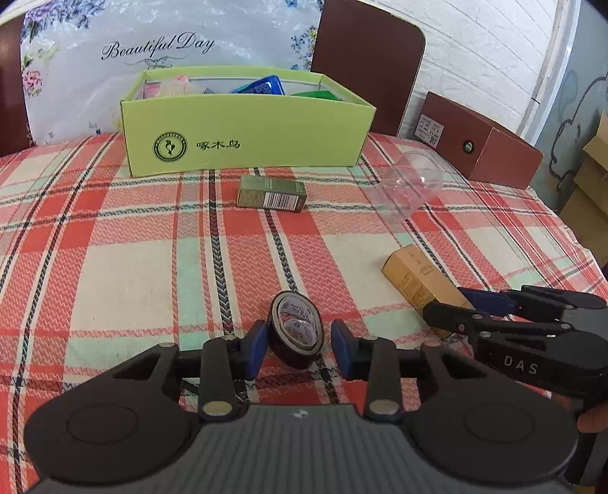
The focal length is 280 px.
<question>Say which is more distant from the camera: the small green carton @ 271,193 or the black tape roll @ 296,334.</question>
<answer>small green carton</answer>
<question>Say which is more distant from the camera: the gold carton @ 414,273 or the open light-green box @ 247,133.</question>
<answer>open light-green box</answer>
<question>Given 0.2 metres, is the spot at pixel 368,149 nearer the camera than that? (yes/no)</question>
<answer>No.</answer>
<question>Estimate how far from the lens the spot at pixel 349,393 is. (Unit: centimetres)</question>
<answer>15</answer>
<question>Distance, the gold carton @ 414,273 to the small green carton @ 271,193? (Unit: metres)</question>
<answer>0.14</answer>
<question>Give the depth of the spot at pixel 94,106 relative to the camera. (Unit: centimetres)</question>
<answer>31</answer>
